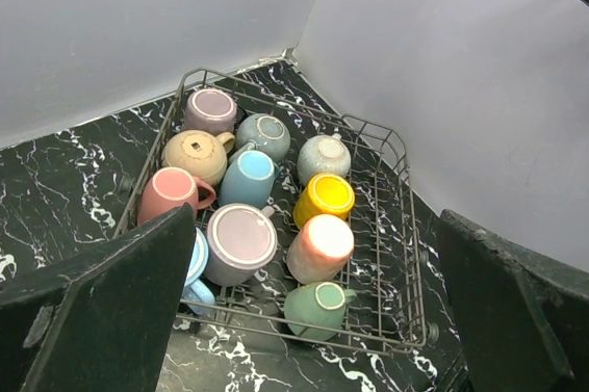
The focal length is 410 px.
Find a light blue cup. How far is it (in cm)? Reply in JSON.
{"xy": [253, 171], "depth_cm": 62.0}
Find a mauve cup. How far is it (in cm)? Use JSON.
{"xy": [211, 110], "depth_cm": 68.2}
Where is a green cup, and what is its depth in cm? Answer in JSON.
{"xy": [317, 305], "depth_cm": 56.2}
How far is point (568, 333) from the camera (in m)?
0.069
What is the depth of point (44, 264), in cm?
54.4
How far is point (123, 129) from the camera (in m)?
0.718
